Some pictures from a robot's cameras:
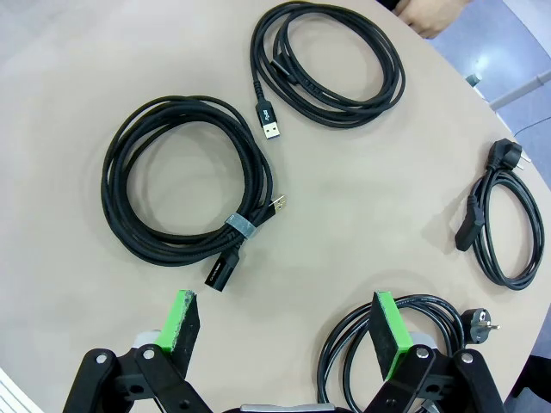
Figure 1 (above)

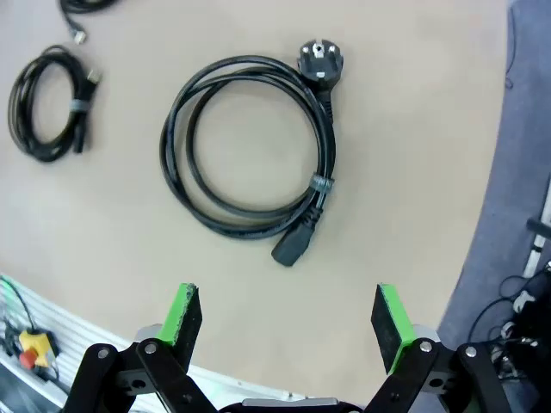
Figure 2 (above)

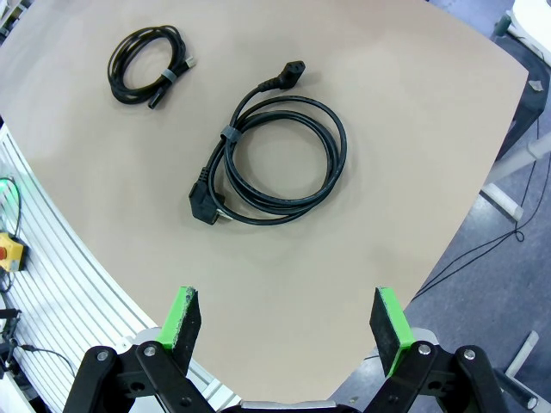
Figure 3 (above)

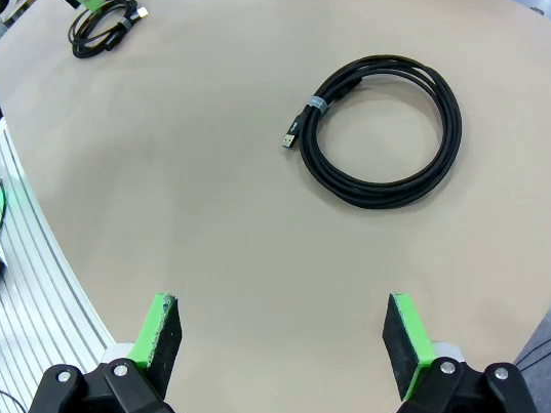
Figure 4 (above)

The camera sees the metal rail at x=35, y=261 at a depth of 58.8 centimeters.
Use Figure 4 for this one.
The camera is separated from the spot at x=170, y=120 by 40.8 centimeters.
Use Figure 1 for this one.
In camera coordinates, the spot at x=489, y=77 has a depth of 145.4 centimeters.
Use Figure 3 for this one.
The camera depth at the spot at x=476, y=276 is 109.8 centimeters.
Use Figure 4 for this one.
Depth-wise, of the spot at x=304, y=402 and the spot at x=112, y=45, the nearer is the spot at x=304, y=402.
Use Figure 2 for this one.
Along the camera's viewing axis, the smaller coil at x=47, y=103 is 29.1 centimeters out.
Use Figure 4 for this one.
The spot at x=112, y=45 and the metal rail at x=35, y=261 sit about 41.6 centimeters from each other.
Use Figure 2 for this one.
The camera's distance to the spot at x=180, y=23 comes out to 25.6 centimeters.
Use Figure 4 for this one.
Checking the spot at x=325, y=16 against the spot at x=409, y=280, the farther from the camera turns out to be the spot at x=325, y=16.
